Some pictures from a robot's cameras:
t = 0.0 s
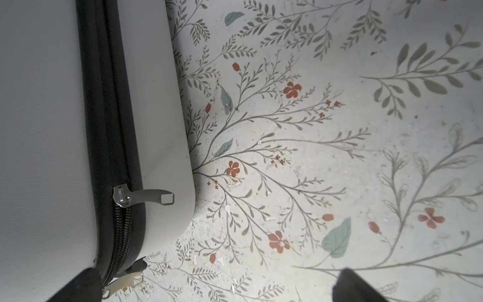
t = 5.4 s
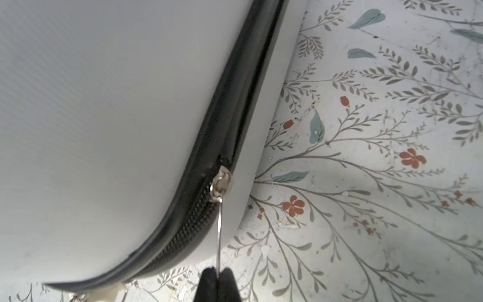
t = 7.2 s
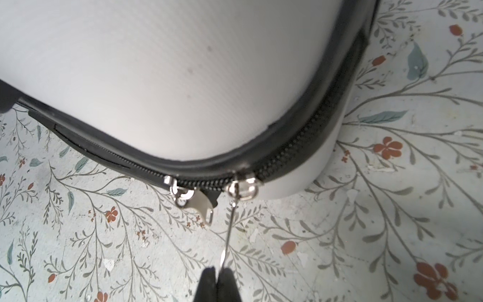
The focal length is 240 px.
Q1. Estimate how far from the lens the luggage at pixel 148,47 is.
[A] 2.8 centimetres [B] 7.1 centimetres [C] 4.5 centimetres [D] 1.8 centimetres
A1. C

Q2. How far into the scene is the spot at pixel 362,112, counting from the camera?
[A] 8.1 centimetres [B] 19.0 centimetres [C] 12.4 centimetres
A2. B

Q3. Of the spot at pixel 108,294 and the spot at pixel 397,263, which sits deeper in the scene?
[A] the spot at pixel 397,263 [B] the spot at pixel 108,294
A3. B

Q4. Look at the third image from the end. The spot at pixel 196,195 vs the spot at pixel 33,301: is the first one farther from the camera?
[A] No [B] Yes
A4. B

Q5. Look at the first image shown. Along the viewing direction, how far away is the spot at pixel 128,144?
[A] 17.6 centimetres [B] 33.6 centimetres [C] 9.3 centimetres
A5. A

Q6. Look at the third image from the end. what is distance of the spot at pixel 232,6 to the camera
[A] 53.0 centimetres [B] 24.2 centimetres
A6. B

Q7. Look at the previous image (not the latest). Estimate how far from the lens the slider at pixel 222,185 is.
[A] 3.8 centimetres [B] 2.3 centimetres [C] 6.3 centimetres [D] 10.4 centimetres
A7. D

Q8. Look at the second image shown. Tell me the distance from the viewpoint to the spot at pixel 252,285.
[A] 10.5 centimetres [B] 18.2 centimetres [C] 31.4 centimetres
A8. B

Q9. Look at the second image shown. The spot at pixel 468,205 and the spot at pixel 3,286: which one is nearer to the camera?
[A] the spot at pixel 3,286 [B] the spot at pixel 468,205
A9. B

